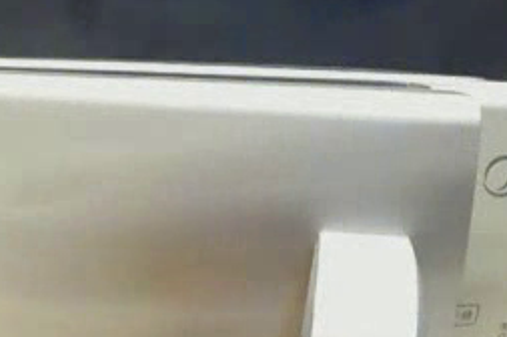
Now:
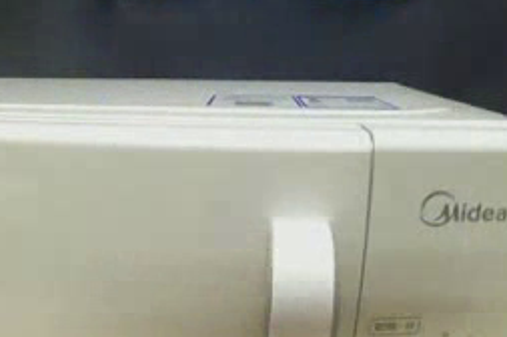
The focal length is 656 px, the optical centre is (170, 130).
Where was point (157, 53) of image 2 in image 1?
[140, 39]
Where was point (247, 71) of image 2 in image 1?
[233, 61]
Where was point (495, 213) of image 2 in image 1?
out of view
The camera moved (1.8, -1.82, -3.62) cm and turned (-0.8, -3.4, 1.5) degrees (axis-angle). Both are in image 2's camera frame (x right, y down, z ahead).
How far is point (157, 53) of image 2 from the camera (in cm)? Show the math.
Match in image 1: (140, 39)
Lens distortion: too large to triangulate
Estimated depth ≈ 65.7 cm
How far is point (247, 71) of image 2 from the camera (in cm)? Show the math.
Match in image 1: (233, 61)
Lens distortion: too large to triangulate
Estimated depth ≈ 64.8 cm
